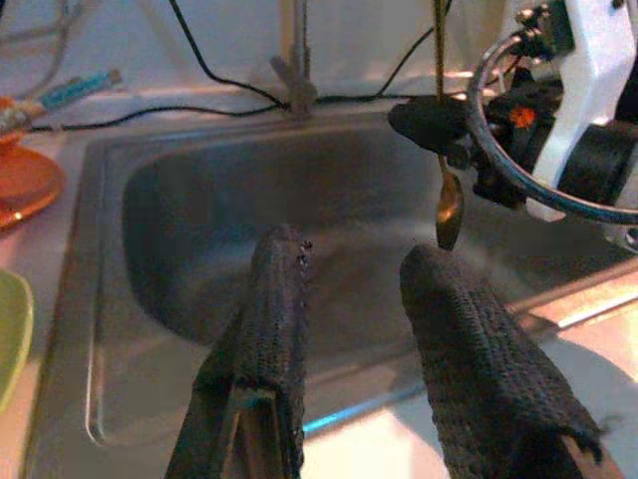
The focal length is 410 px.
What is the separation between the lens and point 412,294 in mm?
88

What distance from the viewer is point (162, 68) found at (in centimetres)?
46.4

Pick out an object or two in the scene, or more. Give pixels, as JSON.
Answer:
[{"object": "slim brass-coloured spoon", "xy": [446, 200]}]

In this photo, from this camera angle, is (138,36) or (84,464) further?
(138,36)

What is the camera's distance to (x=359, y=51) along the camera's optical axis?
0.57 m

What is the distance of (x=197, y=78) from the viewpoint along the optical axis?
484 mm

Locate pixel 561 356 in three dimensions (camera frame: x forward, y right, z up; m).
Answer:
(0.195, 0.118, -0.057)

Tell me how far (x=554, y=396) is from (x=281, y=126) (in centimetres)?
47.9

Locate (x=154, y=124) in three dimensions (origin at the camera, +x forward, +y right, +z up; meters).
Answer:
(0.481, -0.202, 0.140)

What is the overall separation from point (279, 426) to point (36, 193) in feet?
1.13

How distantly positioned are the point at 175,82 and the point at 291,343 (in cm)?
49.2

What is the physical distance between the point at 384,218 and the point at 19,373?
1.573 ft

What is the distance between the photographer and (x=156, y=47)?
1.476 feet

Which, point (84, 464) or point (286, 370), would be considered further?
point (84, 464)

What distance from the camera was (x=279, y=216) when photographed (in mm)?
514

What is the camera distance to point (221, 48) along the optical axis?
18.79 inches

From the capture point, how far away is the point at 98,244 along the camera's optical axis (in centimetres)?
28.2

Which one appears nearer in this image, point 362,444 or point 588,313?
point 362,444
